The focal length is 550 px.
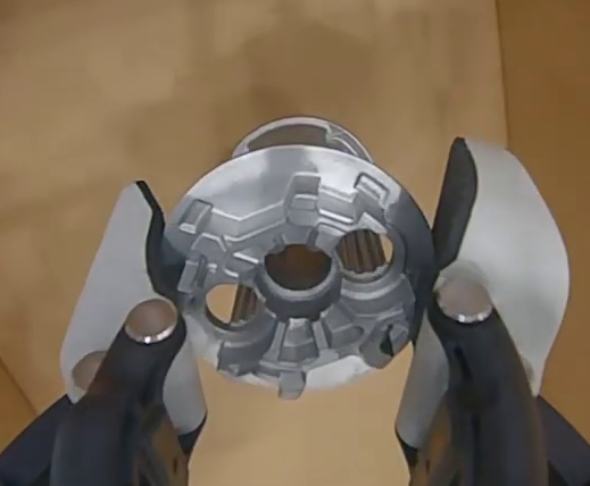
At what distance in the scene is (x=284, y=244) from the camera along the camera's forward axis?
0.348 feet

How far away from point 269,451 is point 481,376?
0.20 metres

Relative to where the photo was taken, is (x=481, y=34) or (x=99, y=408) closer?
(x=99, y=408)

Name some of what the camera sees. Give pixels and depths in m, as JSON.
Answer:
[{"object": "round metal hub", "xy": [293, 285], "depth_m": 0.114}]

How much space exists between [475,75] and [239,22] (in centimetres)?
7.9

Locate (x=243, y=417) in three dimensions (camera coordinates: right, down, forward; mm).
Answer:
(-23, 74, 248)

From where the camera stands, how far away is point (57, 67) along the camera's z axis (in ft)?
0.53

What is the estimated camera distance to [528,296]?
93mm

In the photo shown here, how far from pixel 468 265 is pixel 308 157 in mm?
34

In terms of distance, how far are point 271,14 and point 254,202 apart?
8.2cm

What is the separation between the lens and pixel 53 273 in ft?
0.66

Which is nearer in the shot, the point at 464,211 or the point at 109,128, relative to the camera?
the point at 464,211

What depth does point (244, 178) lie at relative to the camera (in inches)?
4.06

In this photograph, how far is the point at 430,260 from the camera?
10.7 centimetres

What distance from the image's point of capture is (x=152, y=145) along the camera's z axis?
0.18 meters

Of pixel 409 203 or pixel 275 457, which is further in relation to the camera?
pixel 275 457

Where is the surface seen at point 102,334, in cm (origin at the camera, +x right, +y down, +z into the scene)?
(-3.2, 1.5, 9.5)

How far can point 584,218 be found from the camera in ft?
0.47
